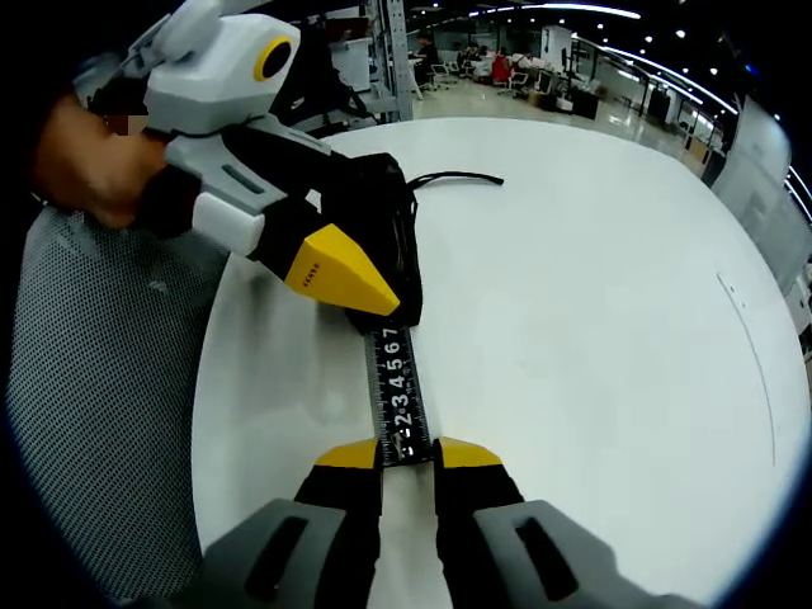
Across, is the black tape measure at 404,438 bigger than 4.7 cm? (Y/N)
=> N
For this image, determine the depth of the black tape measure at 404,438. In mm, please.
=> 114 mm
